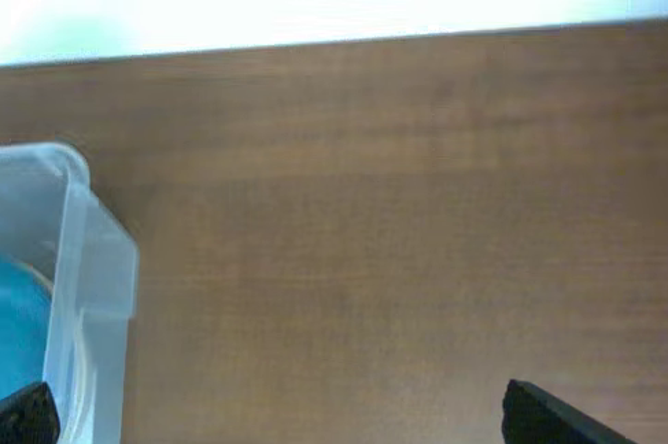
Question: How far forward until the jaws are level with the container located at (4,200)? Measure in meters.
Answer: 0.235 m

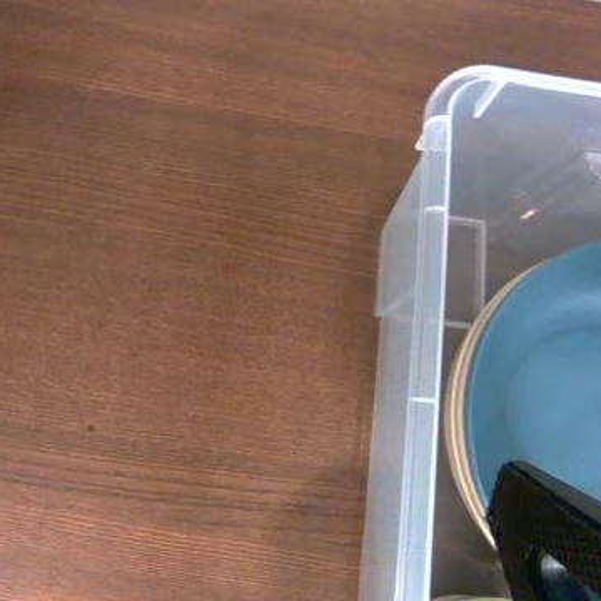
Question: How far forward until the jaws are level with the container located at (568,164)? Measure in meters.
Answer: 0.220 m

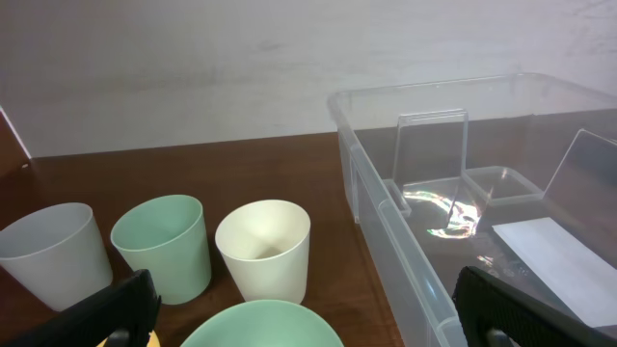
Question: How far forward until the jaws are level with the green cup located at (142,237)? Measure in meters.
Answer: 0.173 m

